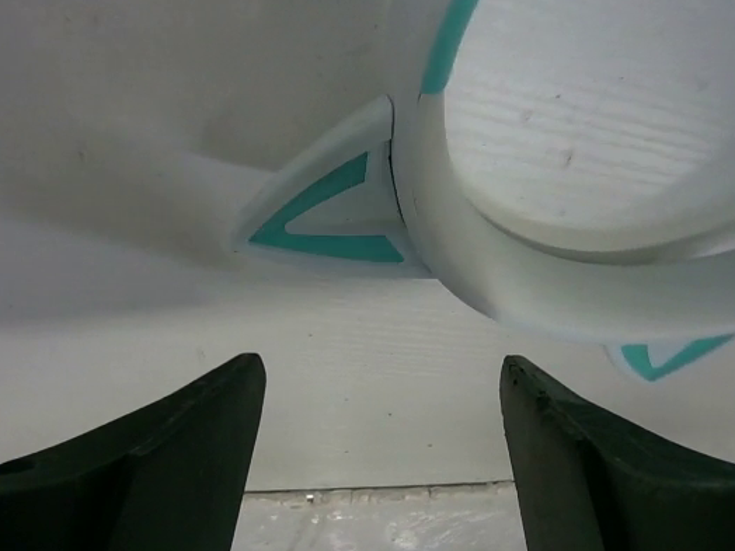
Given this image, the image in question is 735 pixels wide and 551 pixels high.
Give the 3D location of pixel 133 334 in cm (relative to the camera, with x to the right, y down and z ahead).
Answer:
(-7.3, 1.9, 17.5)

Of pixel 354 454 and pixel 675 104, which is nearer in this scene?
pixel 675 104

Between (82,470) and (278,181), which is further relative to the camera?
(278,181)

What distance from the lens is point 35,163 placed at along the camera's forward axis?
0.13 meters

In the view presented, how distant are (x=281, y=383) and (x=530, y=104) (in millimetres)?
131

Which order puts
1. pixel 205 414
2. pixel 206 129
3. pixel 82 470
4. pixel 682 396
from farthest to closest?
1. pixel 682 396
2. pixel 206 129
3. pixel 205 414
4. pixel 82 470

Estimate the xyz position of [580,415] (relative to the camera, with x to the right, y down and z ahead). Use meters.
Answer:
(0.038, 0.025, 0.093)

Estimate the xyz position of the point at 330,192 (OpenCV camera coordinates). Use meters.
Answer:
(-0.008, -0.017, 0.118)

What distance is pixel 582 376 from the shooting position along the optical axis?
23.8 centimetres

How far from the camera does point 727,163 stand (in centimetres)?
16.0

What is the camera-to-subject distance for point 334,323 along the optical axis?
186 mm

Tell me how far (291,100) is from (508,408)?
91 mm

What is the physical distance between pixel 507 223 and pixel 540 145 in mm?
28

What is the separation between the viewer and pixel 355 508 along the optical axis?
285 millimetres

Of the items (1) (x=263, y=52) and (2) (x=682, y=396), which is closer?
(1) (x=263, y=52)

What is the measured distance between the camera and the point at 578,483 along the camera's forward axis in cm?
8.0

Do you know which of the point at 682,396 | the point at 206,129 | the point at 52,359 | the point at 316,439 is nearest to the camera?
the point at 206,129

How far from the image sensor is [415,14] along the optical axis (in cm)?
8.7

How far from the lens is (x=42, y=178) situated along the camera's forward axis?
0.434 feet

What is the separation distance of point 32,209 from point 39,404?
0.290 ft

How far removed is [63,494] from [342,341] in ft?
0.43

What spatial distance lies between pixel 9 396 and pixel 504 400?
16.3 centimetres

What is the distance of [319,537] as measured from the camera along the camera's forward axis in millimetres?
303
